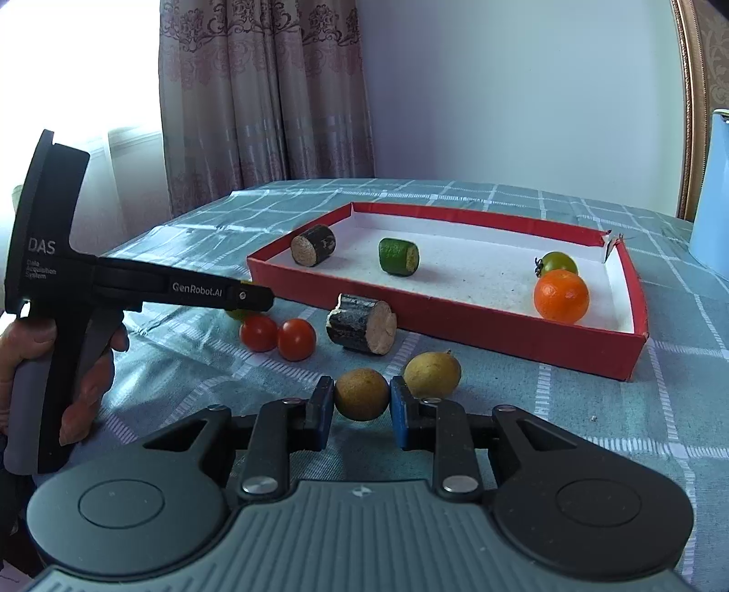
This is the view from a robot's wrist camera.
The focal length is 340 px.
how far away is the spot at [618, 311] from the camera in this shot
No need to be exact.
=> approximately 216 mm
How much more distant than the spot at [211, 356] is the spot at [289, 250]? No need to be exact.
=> approximately 113 mm
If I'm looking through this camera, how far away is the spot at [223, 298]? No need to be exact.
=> approximately 179 mm
